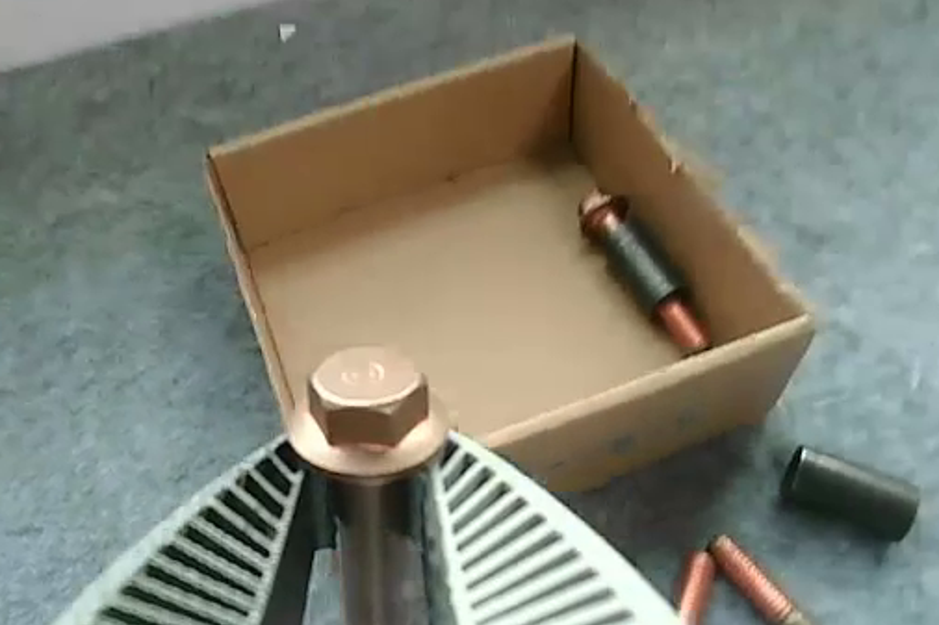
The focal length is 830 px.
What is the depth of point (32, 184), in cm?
38.9
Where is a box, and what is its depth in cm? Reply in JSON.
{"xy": [401, 219], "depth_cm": 34.7}
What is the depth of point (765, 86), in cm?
37.2
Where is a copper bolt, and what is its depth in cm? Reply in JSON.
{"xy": [693, 590], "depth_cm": 24.5}
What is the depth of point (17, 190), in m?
0.388
